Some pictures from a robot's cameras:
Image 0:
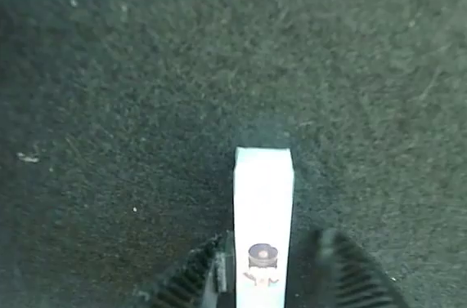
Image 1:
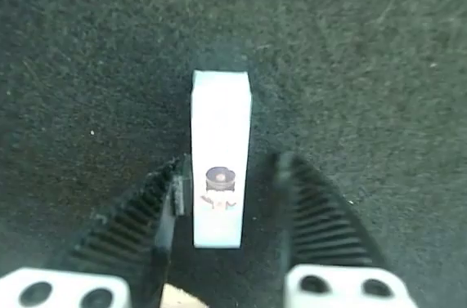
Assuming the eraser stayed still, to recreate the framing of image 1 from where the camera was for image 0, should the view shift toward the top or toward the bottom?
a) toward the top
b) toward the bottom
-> b
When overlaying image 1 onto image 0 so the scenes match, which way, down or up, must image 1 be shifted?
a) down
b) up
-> a
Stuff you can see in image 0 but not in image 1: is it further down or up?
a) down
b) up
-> b
